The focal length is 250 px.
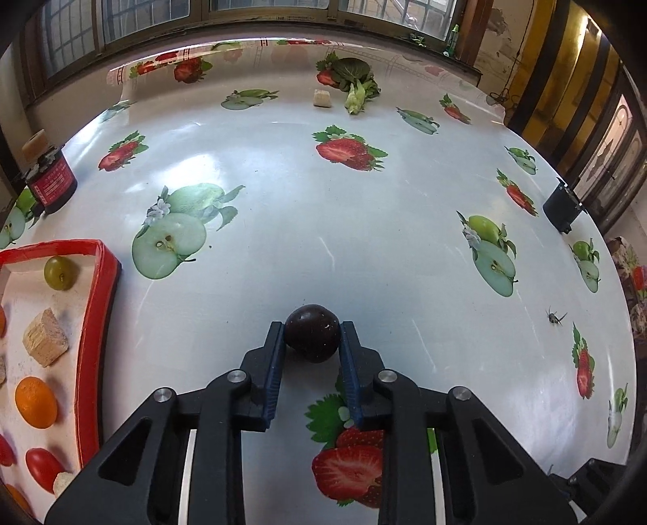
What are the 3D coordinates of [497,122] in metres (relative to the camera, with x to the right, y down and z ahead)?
(0.472, -0.361, 0.418)

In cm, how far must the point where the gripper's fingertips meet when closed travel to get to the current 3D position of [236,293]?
4.8

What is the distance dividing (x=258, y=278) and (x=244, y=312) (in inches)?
0.91

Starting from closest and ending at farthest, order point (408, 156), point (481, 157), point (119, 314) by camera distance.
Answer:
point (119, 314), point (408, 156), point (481, 157)

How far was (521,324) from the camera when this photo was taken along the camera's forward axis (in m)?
0.147

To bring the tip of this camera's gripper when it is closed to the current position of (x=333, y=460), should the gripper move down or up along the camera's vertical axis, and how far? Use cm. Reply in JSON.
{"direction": "down", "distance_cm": 6.3}

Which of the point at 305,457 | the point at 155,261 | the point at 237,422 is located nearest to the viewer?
the point at 237,422

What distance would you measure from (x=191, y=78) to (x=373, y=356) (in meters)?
0.499

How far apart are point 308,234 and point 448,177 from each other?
0.609 ft

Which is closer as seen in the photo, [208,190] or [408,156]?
[208,190]

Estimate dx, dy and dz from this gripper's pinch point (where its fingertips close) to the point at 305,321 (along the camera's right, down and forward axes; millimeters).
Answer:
(-2, -9, -18)

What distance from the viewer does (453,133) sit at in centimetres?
32.0

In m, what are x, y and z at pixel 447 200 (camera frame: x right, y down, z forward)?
(0.134, -0.064, 0.212)

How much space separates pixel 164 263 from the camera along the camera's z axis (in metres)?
0.145

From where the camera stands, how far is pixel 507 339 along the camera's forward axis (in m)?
0.139

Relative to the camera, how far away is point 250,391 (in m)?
0.075

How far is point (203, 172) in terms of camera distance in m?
0.196

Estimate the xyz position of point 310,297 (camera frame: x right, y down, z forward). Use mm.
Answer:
(0, 19, 144)

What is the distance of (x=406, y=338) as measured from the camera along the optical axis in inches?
5.32

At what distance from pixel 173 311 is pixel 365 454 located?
0.133 meters

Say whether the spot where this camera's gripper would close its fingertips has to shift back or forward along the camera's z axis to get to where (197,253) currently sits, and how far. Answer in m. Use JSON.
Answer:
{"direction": "forward", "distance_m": 0.021}

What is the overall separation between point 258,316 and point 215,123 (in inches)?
9.67

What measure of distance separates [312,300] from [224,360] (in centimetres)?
6.0

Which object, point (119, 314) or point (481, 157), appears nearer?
point (119, 314)

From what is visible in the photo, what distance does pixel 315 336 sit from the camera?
0.361ft

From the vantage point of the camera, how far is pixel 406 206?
0.196m

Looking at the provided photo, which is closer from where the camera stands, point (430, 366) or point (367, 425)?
point (367, 425)
